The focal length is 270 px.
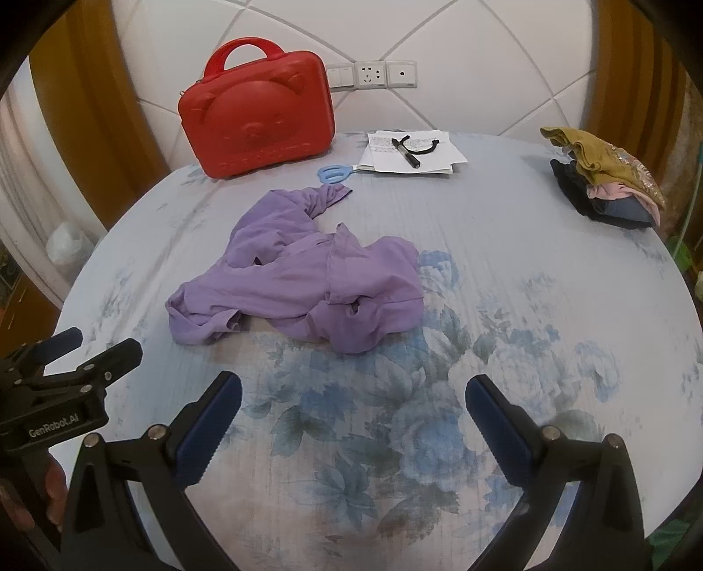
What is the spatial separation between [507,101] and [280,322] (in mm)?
884

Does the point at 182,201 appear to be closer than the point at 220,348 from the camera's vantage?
No

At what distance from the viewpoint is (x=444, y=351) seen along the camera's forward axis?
0.251m

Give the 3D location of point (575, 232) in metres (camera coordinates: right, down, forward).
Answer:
(0.377, -0.109, 0.327)

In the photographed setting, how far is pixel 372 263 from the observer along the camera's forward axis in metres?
0.271

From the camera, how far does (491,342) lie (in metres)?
0.249

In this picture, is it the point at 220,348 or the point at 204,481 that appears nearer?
the point at 204,481

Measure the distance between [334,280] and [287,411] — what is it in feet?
0.430

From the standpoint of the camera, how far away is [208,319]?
0.907 feet

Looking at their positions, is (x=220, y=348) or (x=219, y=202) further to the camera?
(x=219, y=202)

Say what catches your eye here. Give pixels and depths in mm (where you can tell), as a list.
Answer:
- white padded headboard (475, 48)
- red hard-shell case (257, 123): 403 mm
- bed (549, 272): 289 mm

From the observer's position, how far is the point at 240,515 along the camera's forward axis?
173 millimetres

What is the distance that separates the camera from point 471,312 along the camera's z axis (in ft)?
0.894

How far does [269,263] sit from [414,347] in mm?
174

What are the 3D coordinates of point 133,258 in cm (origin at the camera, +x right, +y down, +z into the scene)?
(-44.5, -8.1, 41.4)

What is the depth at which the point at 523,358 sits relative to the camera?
0.766 ft

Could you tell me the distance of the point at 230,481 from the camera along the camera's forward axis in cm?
19.4

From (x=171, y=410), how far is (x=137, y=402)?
0.066 meters
